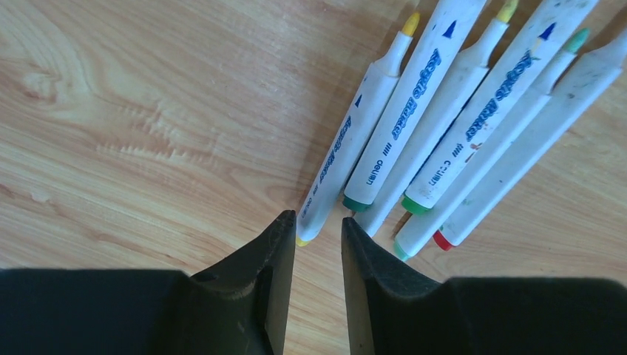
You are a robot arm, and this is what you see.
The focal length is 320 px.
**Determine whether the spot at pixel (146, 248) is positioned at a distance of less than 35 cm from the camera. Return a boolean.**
True

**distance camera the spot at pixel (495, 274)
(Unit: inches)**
6.6 in

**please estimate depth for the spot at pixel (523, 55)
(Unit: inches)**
3.9 in

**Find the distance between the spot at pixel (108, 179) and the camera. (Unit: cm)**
16.7 cm

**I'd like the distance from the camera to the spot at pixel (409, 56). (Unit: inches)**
4.5 in

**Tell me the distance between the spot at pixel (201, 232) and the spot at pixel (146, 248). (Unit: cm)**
4.3 cm

